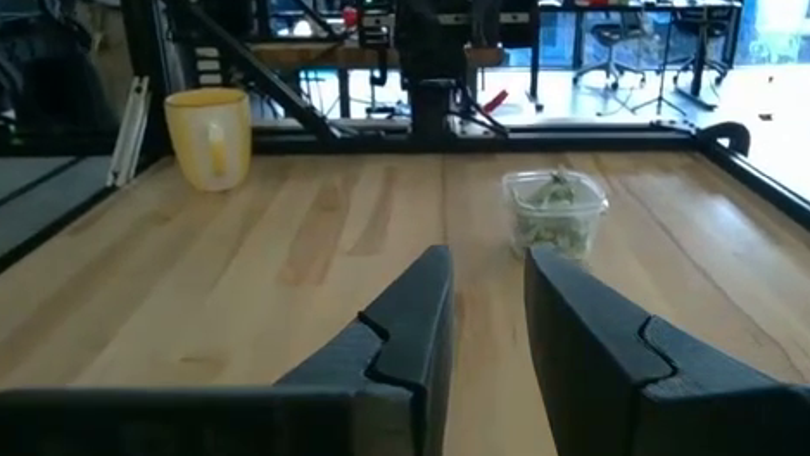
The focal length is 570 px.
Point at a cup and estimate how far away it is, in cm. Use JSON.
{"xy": [206, 111], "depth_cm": 58.6}
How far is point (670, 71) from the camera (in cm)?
409.8
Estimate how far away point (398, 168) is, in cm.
70.9
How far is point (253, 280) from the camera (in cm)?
45.7
